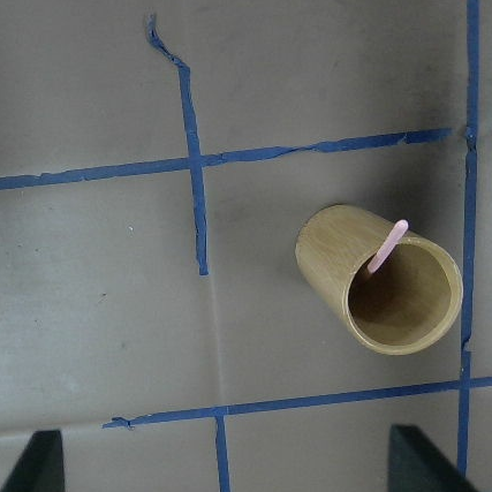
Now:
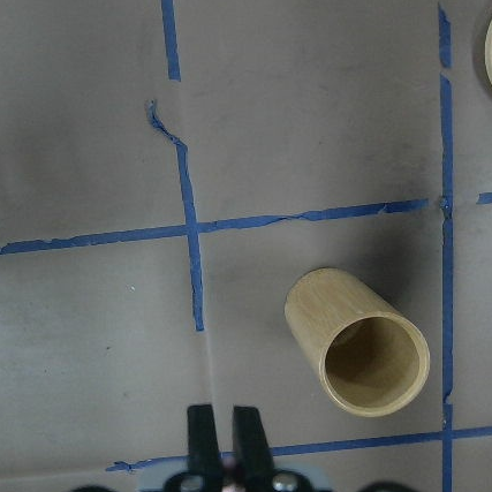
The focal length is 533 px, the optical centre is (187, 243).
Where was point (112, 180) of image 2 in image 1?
[107, 107]
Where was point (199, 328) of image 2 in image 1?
[203, 272]
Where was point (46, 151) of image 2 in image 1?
[33, 74]
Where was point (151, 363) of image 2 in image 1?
[151, 310]
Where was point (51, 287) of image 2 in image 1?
[41, 228]
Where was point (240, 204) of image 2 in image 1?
[248, 134]
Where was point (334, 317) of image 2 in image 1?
[358, 246]
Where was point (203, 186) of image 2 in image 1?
[207, 113]
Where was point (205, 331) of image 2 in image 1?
[209, 275]
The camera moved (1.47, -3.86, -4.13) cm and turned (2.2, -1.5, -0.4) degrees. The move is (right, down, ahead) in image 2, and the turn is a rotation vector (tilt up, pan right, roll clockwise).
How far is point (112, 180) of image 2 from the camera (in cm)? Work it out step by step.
In image 1: (107, 107)
Lens distortion: small
With the camera's turn undone = (107, 107) rotated by (-2.2, 1.5, 0.4) degrees = (123, 129)
Disparity in y = 129 − 180 = -51 px
Pixels from centre = 129 − 243 = -114 px
Depth = (focal length × move down − pixels from centre × move ahead) / disparity = (533 × (-3.86) − (-114) × (-4.13)) / (-51) = (-2057.38 − 470.82) / (-51) = -2528.2 / (-51) = 49.6 cm
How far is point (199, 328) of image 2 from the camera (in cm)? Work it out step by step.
In image 1: (203, 272)
Lens distortion: small
With the camera's turn undone = (203, 272) rotated by (-2.2, 1.5, 0.4) degrees = (217, 293)
Disparity in y = 293 − 328 = -35 px
Pixels from centre = 293 − 243 = 50 px
Depth = (focal length × move down − pixels from centre × move ahead) / disparity = (533 × (-3.86) − 50 × (-4.13)) / (-35) = (-2057.38 − (-206.5)) / (-35) = -1850.88 / (-35) = 52.9 cm
